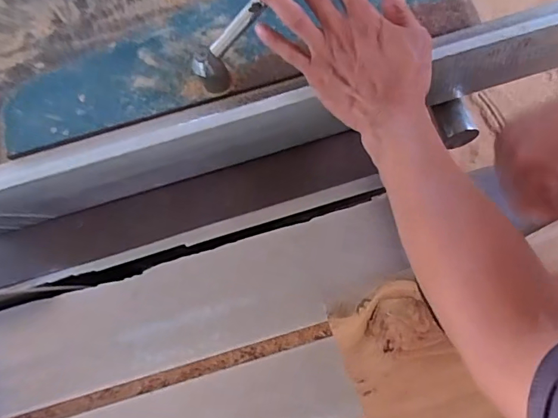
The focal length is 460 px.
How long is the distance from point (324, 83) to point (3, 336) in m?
0.434

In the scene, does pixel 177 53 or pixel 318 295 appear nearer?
pixel 318 295

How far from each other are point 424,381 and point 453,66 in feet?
1.017

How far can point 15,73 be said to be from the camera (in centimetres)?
63.8

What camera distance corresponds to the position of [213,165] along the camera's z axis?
53.7 centimetres

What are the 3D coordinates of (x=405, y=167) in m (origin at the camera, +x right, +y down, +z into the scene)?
(0.104, -0.033, 0.359)

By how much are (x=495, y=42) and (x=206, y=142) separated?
0.302 metres

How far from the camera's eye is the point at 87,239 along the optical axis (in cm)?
55.6

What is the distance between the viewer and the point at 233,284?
1.640ft

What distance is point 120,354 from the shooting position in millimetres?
507

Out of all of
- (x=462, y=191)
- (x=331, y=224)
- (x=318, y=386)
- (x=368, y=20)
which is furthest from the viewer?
(x=331, y=224)

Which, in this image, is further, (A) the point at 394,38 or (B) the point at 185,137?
(B) the point at 185,137

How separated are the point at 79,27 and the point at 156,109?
21.4 cm

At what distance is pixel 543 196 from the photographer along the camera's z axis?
1.217 ft

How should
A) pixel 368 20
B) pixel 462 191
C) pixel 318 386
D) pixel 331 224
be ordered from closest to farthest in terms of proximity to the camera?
pixel 462 191 < pixel 368 20 < pixel 318 386 < pixel 331 224

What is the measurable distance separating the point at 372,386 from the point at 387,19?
339mm

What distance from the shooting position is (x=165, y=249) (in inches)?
21.10

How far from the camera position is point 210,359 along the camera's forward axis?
1.620 feet

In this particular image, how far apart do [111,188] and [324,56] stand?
271 mm

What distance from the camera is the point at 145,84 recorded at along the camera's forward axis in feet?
1.712

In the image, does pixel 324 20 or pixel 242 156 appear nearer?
pixel 324 20

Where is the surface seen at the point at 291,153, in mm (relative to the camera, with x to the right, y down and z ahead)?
(19, -62, 540)

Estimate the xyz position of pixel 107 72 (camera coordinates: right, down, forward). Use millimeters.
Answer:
(-174, -142, 536)
